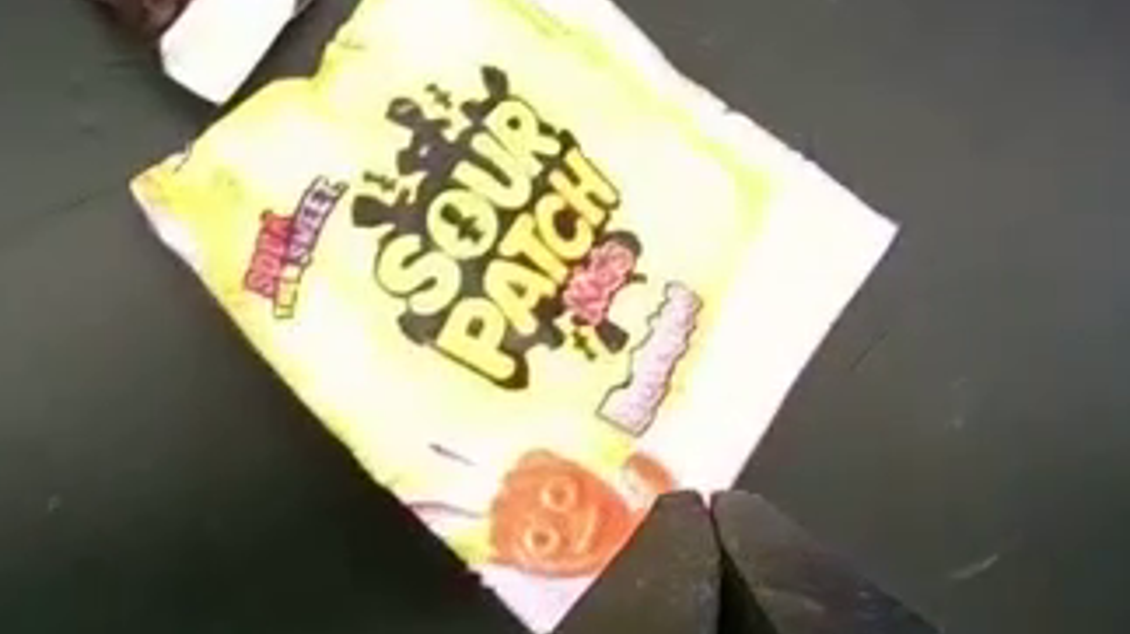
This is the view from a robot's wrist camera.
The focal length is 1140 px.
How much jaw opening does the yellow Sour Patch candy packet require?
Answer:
7.9 centimeters
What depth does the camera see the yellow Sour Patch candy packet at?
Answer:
14.8 centimeters
